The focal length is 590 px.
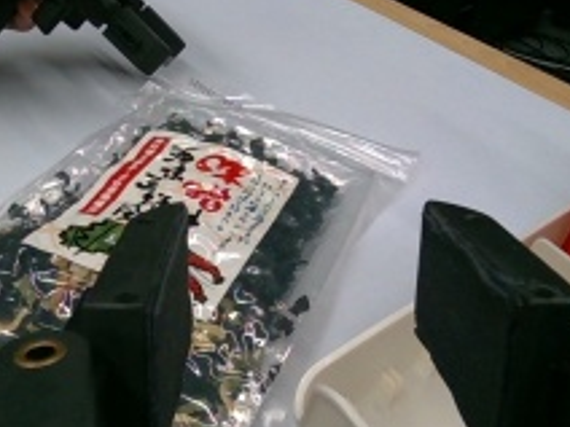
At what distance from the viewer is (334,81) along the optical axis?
456mm

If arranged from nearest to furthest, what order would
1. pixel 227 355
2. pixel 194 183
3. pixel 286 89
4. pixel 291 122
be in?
pixel 227 355 → pixel 194 183 → pixel 291 122 → pixel 286 89

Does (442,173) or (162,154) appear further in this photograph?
(442,173)

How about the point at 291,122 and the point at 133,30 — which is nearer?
the point at 133,30

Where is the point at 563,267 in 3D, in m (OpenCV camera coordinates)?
(0.114, 0.022, 0.246)

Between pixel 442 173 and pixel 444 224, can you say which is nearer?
pixel 444 224

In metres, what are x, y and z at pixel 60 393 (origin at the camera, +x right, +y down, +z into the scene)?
(-0.023, 0.019, 0.060)

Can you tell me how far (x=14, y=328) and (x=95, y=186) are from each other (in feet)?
0.317

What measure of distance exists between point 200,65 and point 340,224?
19.9 cm

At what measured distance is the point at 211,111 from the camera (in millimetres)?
384

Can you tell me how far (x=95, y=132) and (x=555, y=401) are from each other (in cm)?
33.6

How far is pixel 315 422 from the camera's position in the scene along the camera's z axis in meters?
0.175

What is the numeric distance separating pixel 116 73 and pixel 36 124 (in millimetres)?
82

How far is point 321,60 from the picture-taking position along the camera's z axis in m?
0.478

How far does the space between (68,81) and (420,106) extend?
0.262 meters

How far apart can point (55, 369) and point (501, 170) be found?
1.216ft

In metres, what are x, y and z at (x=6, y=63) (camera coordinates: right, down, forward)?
(-0.213, -0.115, 0.434)

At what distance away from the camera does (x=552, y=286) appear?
76mm

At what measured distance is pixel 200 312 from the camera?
256 millimetres

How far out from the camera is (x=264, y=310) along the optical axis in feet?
0.872

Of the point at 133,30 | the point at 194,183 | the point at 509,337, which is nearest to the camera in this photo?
the point at 509,337

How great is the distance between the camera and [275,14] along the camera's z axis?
0.534 meters

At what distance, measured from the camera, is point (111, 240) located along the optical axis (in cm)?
27.9
